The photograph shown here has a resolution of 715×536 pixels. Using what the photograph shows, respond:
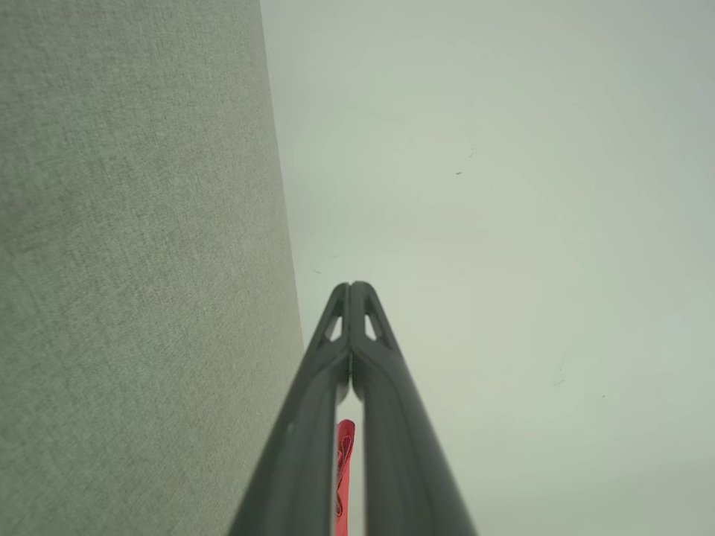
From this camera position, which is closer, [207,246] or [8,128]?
[8,128]

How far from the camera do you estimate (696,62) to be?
0.436 m

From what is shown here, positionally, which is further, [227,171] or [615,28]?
[615,28]

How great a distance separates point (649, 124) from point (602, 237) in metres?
0.152

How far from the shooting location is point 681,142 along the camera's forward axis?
470mm

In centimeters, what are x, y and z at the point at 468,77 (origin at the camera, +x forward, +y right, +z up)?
(46.1, 13.9, 23.9)

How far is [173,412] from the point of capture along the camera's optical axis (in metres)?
0.223

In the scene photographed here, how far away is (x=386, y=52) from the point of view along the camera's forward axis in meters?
0.456

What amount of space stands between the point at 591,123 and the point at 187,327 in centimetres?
52.3

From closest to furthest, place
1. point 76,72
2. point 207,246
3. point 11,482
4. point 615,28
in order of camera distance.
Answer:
1. point 11,482
2. point 76,72
3. point 207,246
4. point 615,28

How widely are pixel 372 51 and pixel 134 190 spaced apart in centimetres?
37.5

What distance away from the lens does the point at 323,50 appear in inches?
18.11

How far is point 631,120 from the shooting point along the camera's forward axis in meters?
0.464

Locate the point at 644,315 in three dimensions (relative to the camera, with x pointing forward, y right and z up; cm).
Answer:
(56.0, 44.7, -7.4)

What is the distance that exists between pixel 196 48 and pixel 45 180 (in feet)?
0.588

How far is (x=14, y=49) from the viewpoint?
0.424ft

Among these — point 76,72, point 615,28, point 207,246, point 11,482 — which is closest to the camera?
point 11,482

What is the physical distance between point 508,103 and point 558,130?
0.247 feet

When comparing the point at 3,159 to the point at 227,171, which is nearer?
the point at 3,159

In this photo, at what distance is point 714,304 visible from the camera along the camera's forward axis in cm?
54.4

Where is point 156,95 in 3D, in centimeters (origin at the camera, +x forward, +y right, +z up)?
(21.7, -12.2, 10.5)

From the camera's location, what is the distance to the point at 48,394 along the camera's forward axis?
0.465 feet

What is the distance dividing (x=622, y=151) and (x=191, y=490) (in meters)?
0.605
